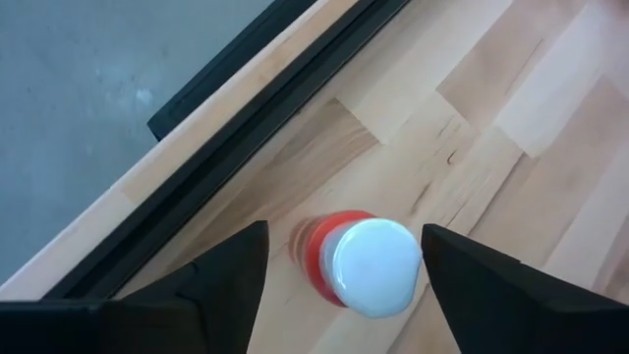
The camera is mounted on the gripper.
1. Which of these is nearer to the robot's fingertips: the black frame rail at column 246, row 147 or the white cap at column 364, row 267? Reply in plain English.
It's the white cap.
